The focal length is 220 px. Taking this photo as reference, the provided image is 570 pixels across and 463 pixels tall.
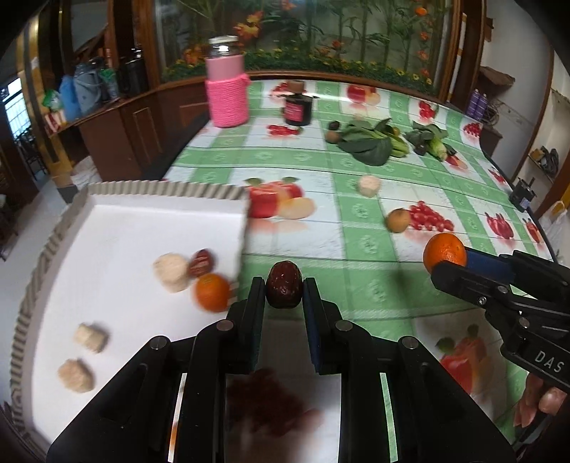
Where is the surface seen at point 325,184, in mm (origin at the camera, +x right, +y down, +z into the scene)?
(56, -63, 276)

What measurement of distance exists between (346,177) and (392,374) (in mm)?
266

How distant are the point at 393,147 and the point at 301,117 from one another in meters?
0.18

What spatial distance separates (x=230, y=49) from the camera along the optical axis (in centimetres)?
28.1

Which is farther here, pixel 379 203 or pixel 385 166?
pixel 385 166

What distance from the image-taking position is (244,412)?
116 millimetres

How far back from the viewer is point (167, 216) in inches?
8.62

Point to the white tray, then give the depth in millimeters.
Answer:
(143, 221), 211 millimeters

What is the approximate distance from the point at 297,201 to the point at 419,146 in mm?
306

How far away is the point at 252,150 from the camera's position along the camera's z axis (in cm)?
33.0

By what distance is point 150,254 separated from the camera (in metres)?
0.19

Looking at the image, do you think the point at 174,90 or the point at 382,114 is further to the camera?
the point at 174,90

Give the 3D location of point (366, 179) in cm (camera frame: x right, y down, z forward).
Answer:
(10.6, -6.8, 25.9)

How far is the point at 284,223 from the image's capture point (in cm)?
23.2

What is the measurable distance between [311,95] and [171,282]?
0.52 metres

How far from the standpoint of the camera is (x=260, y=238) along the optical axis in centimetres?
21.8

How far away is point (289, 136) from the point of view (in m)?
0.36
